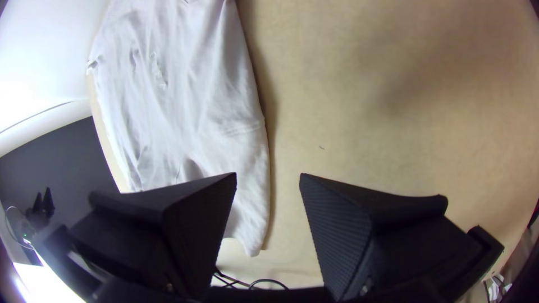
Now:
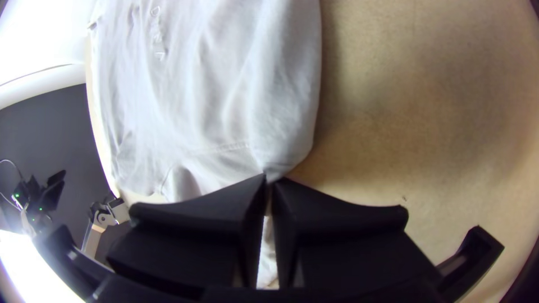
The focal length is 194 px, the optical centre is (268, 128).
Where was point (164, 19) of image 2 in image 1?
[161, 62]
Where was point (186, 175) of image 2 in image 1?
[191, 165]
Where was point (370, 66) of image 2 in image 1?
[276, 71]
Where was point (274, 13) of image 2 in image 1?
[221, 54]
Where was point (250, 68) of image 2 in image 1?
[217, 86]
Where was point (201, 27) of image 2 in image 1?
[186, 64]
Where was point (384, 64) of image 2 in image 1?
[283, 68]
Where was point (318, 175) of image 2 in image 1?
[265, 141]
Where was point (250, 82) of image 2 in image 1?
[218, 94]
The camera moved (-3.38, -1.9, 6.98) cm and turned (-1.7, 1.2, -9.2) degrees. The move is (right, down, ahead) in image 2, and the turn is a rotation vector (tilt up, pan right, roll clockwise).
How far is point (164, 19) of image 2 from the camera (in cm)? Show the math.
Match in image 1: (161, 62)
Lens distortion: too large to triangulate
Depth by eye: about 13.0 cm
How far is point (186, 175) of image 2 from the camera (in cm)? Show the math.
Match in image 1: (191, 165)
Lens distortion: too large to triangulate
Depth by eye: about 15.2 cm
